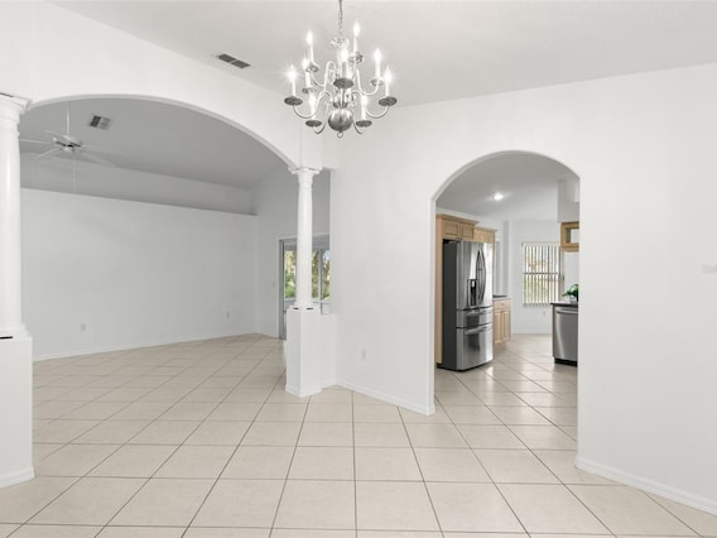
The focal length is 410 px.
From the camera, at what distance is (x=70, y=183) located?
6.66m

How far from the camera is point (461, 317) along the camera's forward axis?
18.3 ft

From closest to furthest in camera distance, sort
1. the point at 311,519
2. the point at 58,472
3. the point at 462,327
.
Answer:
the point at 311,519 < the point at 58,472 < the point at 462,327

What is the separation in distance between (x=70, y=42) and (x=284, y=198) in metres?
5.34

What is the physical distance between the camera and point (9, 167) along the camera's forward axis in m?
2.48

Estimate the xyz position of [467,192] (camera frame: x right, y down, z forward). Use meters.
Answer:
(1.84, -1.29, 6.94)

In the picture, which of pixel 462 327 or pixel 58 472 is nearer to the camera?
pixel 58 472

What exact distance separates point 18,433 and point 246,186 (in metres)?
6.94

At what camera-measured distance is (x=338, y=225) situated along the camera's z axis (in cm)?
478

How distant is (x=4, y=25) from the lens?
241cm

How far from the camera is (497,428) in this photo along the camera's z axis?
363cm

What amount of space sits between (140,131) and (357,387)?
5.01 metres

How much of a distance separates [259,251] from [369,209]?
4.69 metres

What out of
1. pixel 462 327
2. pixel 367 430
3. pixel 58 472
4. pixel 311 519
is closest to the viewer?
pixel 311 519

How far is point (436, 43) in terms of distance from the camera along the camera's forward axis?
9.36ft

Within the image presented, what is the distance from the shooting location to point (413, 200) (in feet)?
13.4

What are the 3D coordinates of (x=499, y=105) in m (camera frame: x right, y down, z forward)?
(1.20, -1.40, 3.53)

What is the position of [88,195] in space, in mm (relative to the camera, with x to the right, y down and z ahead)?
(-4642, -1271, 6819)

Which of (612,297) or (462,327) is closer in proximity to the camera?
(612,297)

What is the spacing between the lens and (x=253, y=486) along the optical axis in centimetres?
256

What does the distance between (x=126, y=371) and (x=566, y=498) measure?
16.9 ft

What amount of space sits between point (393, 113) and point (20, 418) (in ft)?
13.1

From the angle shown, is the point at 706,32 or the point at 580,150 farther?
the point at 580,150
